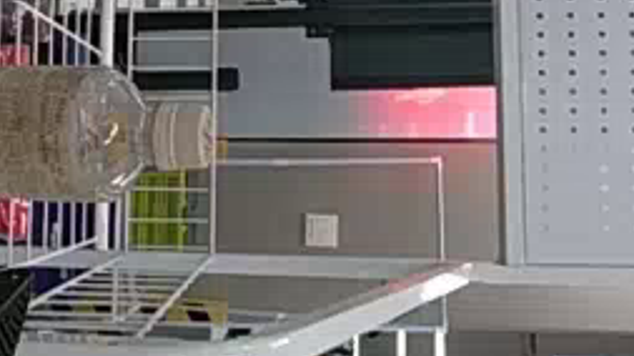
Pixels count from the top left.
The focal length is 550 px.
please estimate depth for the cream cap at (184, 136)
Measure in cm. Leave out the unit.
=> 23.7
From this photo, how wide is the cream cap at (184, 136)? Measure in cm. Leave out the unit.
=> 2.5
